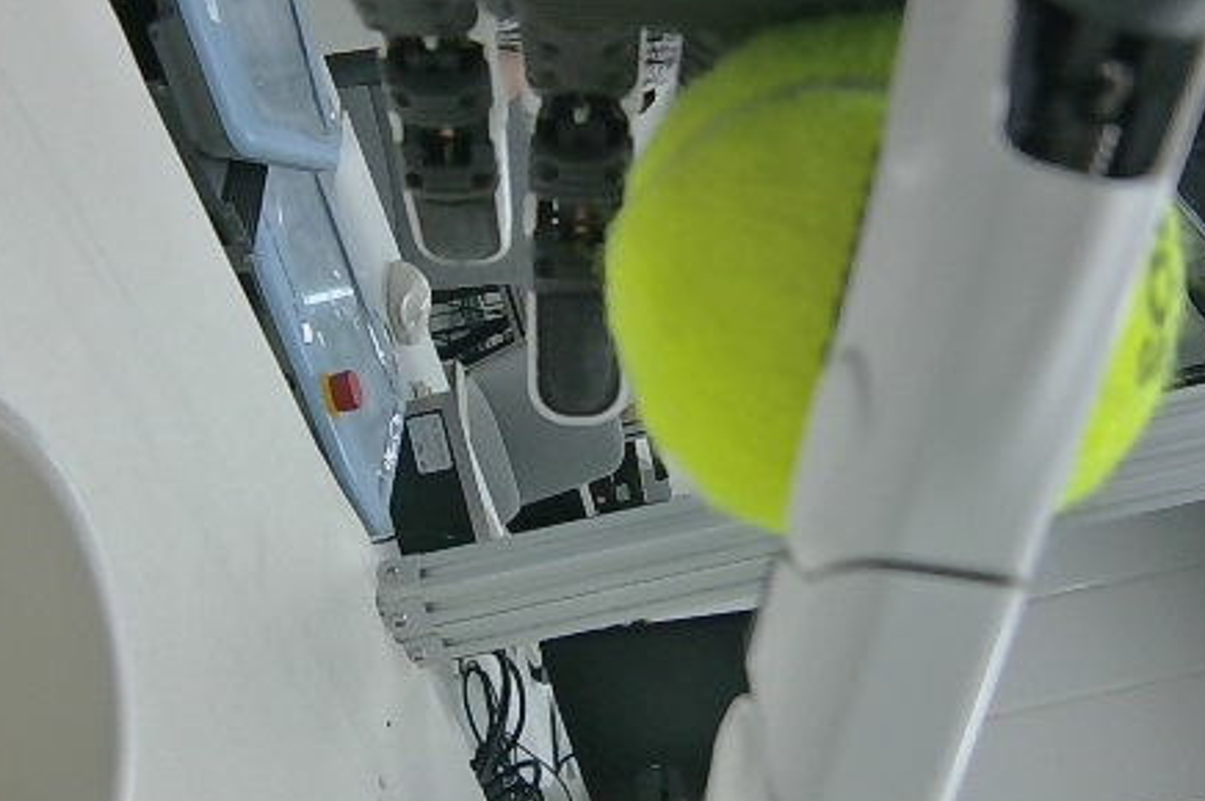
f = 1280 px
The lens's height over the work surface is 8.0 inches.
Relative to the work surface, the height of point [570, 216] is 7.5 inches.
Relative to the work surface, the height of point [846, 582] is 8.3 inches.
